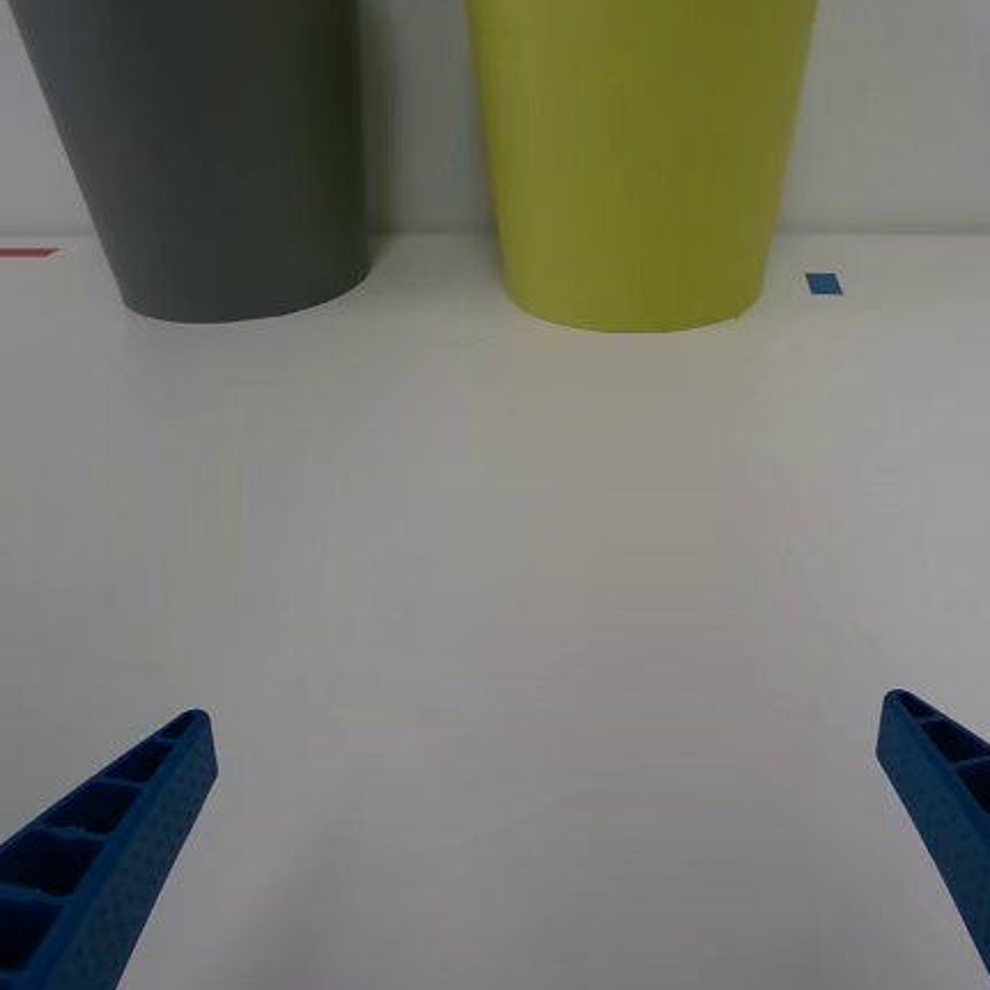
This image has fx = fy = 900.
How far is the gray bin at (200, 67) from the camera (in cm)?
47.1
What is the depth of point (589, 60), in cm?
41.7
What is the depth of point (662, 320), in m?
0.49
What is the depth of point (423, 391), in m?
0.44
